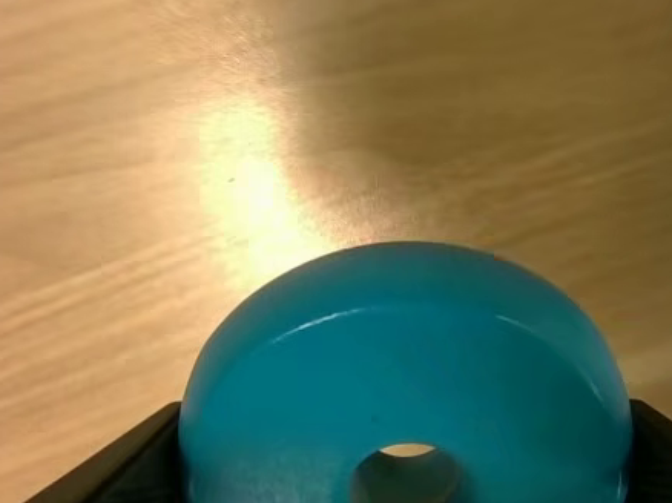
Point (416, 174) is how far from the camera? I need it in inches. 6 inches
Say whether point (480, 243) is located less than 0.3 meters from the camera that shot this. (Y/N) Y
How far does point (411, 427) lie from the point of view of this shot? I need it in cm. 7 centimeters
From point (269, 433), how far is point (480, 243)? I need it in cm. 11 centimeters
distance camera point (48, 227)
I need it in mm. 174 millimeters
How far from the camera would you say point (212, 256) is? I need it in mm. 174 millimeters
